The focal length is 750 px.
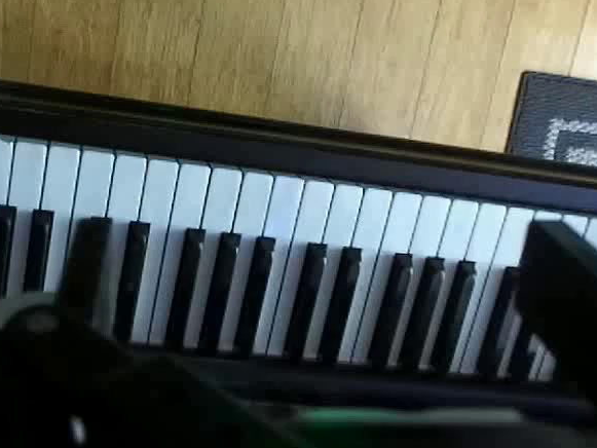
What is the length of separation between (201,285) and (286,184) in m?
0.100

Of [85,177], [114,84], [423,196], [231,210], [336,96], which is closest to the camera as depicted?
[85,177]

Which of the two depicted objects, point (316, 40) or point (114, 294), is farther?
point (316, 40)

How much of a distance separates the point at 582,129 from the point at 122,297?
1.155 metres

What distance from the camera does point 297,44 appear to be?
1.306 metres

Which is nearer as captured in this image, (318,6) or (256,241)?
(256,241)

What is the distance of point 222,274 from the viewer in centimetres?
57.4

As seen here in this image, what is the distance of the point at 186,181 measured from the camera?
0.544 meters

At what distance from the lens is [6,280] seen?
0.528 metres

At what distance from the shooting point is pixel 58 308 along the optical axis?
11.7cm

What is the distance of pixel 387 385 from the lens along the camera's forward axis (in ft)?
2.054

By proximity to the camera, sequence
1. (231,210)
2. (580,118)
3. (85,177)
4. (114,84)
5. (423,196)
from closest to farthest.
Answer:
1. (85,177)
2. (231,210)
3. (423,196)
4. (114,84)
5. (580,118)

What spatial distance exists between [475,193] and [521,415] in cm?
18.4

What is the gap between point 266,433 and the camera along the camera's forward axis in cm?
8.9

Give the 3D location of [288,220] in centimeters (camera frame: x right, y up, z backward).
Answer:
(-0.9, 0.3, -57.6)

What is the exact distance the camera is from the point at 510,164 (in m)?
0.644

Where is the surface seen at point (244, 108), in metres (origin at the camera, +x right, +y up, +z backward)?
(-0.096, 0.204, -1.324)

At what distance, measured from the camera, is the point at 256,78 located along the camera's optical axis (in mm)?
1309

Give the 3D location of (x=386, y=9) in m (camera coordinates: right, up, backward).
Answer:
(0.150, 0.371, -1.323)

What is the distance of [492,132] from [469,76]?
0.388 ft

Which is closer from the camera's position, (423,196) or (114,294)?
(114,294)

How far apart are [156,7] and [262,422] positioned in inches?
48.00

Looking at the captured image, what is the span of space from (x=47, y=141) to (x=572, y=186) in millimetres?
411
